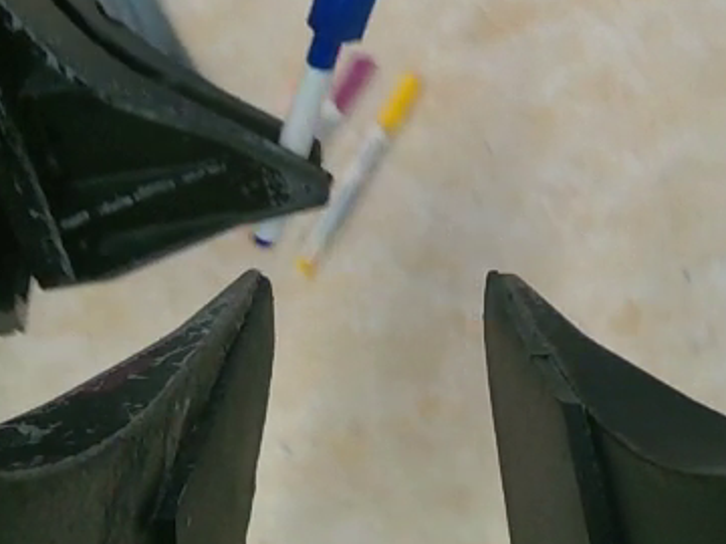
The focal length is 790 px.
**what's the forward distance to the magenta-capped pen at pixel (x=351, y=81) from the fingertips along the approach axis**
~29.5 centimetres

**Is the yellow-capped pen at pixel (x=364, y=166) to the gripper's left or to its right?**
left

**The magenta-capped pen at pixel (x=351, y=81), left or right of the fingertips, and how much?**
left: 2.7 centimetres

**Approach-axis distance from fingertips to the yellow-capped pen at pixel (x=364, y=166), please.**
~23.5 centimetres

